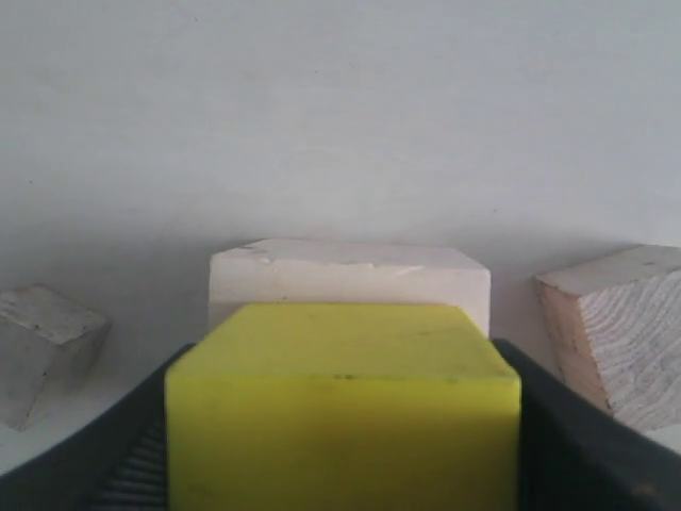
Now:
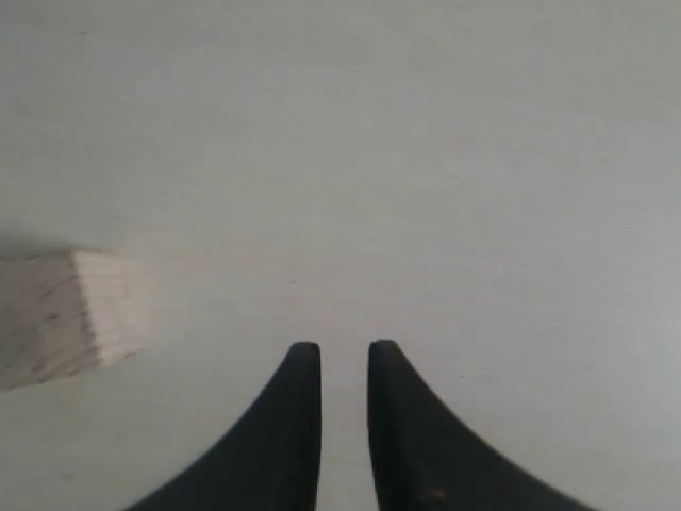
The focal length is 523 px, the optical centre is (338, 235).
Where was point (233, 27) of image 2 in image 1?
out of view
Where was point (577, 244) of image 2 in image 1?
out of view
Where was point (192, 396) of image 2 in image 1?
out of view
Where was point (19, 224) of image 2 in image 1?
[533, 219]
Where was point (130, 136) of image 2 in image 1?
[656, 100]
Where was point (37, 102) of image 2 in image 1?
[541, 74]
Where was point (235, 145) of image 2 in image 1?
out of view
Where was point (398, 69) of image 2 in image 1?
out of view
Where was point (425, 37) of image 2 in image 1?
out of view
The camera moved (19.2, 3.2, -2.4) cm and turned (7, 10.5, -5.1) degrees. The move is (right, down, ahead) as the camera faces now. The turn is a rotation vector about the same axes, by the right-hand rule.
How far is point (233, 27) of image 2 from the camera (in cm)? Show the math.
Match in image 1: out of view, so can't triangulate
Estimated depth ≈ 26.8 cm
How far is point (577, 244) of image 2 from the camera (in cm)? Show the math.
Match in image 1: out of view, so can't triangulate
Estimated depth ≈ 27.5 cm
